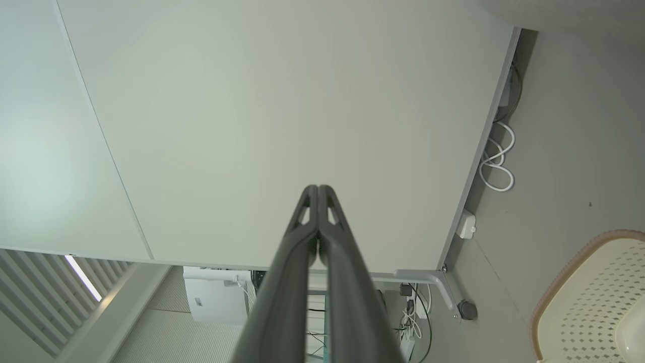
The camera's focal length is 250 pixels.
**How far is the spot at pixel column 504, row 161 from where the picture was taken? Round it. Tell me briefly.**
Around 72 cm.

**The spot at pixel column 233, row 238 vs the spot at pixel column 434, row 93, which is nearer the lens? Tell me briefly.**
The nearer one is the spot at pixel column 434, row 93.

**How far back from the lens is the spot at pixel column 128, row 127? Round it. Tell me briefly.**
I'd say 73 cm.

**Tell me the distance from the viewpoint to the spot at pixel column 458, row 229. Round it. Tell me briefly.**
Somewhere near 91 cm.

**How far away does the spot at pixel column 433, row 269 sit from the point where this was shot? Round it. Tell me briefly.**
Looks like 99 cm.

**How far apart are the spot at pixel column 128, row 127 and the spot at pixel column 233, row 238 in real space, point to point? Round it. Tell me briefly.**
Best guess: 50 cm.

